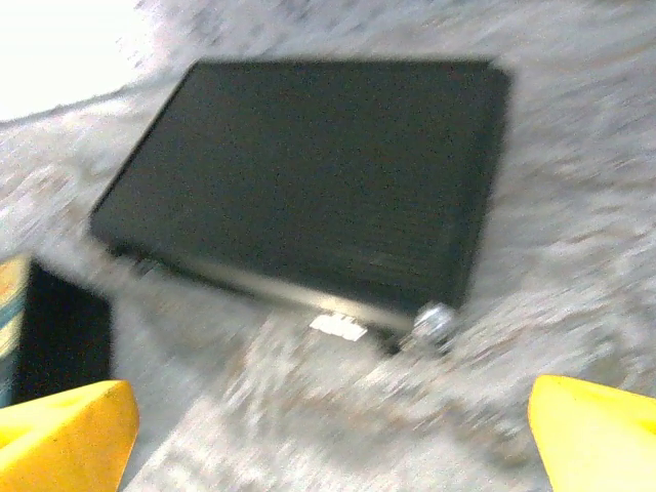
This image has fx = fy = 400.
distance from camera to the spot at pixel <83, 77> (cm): 53.4
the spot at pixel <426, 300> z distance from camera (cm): 20.7
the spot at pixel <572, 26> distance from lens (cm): 35.5
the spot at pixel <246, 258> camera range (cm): 25.2
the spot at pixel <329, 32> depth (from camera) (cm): 46.9
